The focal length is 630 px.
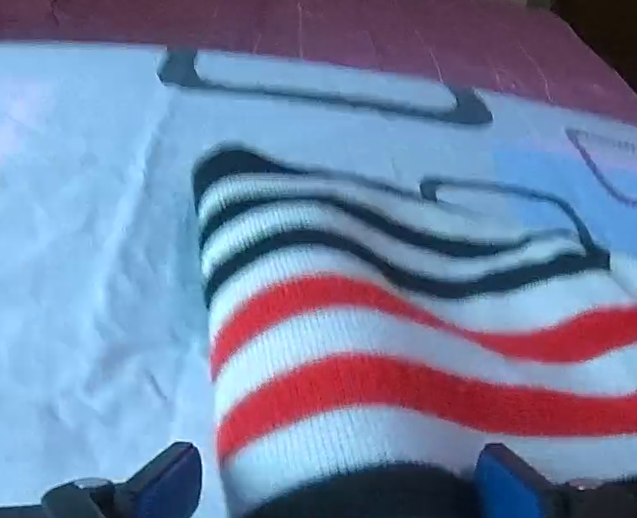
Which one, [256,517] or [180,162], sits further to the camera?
[180,162]

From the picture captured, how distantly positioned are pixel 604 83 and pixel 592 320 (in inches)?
56.85

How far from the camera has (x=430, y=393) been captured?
0.557ft

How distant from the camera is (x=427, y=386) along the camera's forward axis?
172 millimetres

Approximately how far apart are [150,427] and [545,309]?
0.493ft

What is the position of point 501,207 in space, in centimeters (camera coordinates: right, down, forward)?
(10.9, -3.1, 36.5)

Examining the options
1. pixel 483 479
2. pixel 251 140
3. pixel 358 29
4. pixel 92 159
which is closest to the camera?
pixel 483 479

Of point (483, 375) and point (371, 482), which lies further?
point (483, 375)

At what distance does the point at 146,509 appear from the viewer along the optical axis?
10.7 centimetres

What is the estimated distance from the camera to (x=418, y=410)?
0.16 metres

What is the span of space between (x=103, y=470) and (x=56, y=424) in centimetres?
2.5

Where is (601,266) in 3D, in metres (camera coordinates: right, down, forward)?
(0.122, 0.002, 0.252)

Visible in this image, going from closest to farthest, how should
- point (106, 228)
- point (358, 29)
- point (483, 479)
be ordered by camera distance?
1. point (483, 479)
2. point (106, 228)
3. point (358, 29)

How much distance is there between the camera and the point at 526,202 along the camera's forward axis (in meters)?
0.38

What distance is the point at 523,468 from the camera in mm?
118

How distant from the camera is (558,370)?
0.20 m

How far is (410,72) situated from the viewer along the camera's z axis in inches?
46.26

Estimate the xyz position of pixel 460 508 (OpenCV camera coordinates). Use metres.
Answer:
(0.033, 0.059, 0.138)

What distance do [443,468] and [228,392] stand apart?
64 millimetres

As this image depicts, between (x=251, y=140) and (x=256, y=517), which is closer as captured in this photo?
(x=256, y=517)

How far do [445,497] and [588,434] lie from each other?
0.07 m

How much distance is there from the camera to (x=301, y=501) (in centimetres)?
13.8

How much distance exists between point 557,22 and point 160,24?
4.209ft
